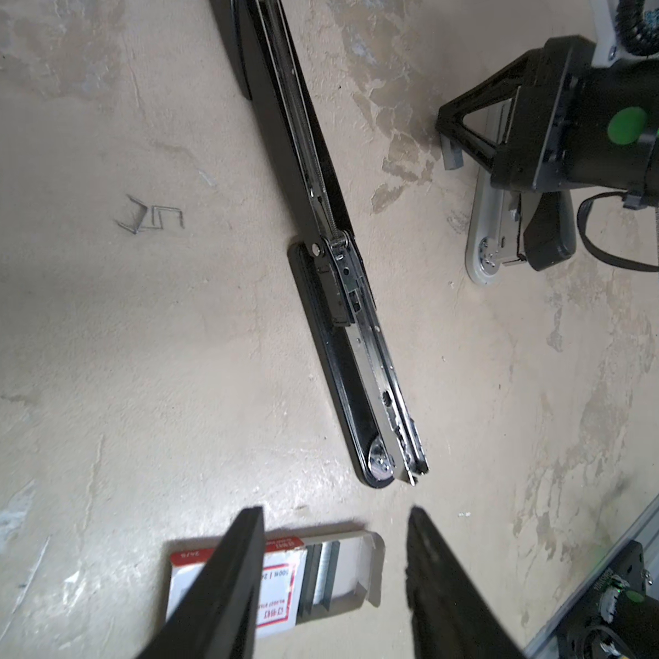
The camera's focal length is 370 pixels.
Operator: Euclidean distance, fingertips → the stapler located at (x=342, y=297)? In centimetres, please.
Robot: The Euclidean distance from the gripper fingertips to the stapler located at (x=342, y=297) is 12 centimetres.
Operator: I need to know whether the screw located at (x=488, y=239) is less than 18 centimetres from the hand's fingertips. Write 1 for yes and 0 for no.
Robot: 0
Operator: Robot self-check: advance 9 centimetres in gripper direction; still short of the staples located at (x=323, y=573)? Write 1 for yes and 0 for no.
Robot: 0
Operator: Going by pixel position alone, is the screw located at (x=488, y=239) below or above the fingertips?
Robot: The screw located at (x=488, y=239) appears above the fingertips in the picture.
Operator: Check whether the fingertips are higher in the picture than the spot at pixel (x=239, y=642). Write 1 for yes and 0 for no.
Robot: 1.
